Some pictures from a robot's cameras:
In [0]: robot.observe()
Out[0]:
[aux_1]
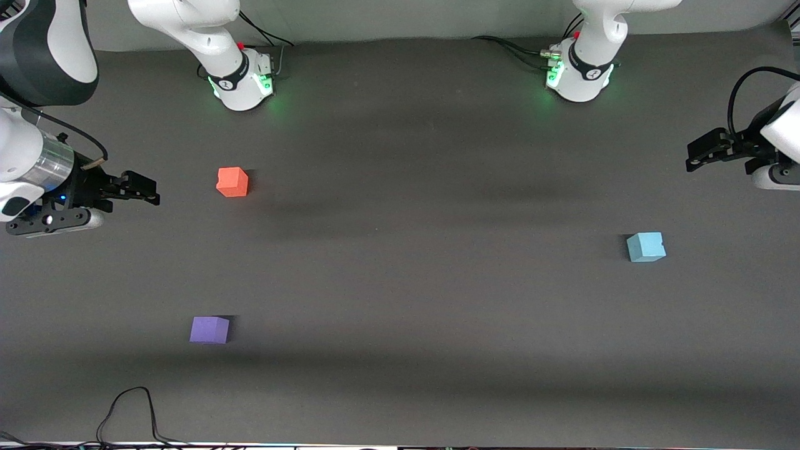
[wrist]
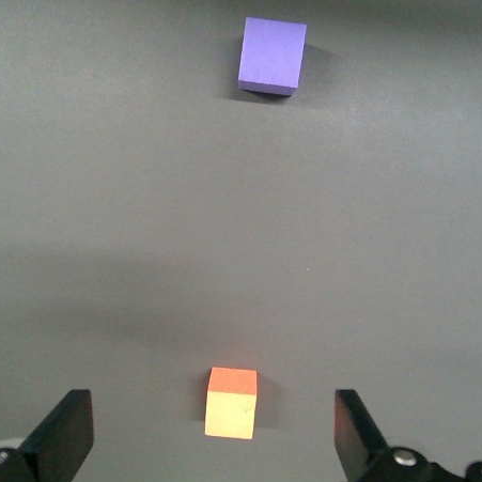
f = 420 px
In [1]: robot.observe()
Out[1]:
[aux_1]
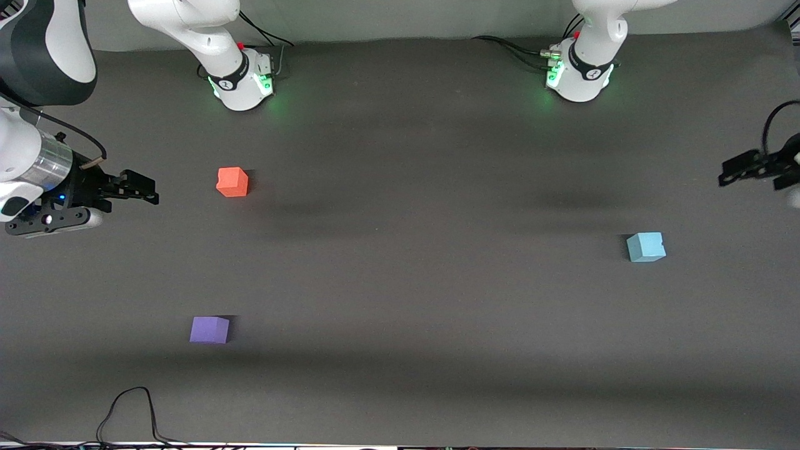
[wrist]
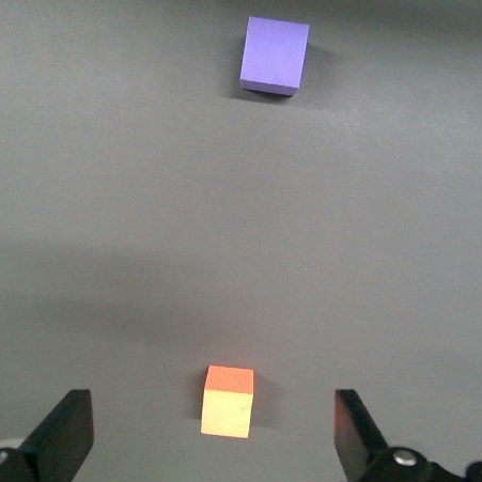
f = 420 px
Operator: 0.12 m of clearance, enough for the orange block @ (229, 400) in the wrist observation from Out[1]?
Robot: yep
